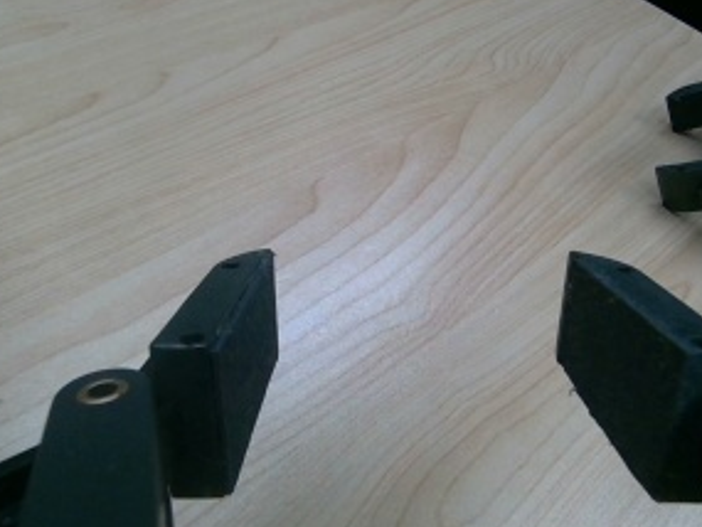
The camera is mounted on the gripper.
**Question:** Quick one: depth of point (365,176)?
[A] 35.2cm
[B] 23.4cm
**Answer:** [B]

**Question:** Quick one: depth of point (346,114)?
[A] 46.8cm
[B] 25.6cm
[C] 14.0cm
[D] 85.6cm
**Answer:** [B]

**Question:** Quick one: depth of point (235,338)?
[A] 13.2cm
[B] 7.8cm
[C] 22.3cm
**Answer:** [B]

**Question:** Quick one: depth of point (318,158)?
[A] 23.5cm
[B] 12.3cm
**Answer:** [A]

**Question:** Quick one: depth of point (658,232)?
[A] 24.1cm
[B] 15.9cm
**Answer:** [A]

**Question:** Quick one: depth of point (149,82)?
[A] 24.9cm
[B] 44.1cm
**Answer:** [A]

